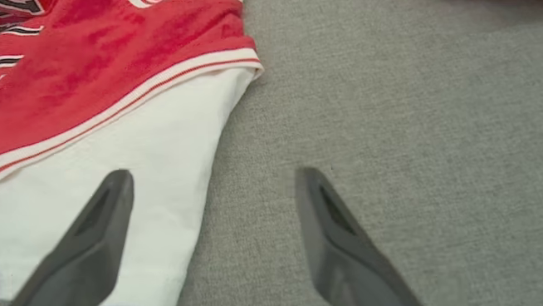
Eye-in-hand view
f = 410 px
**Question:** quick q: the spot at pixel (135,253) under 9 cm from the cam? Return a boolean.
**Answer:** False

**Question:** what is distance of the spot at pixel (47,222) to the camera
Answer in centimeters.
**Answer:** I'd say 16.3 cm.

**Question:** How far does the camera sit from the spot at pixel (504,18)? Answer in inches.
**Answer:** Around 9.7 in.

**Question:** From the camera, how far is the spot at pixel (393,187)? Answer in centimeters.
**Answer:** It's roughly 19.2 cm from the lens.

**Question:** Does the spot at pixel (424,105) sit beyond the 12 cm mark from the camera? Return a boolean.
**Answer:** True

